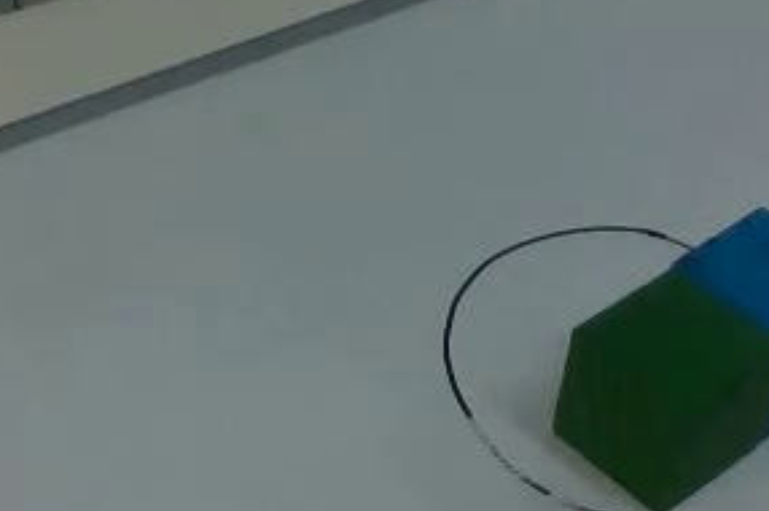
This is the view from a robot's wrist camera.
* **the blue cube located at [762, 267] observed depth:** 537 mm
* **the green cube located at [673, 377] width (real):** 69 mm
* **depth to the circle:** 601 mm
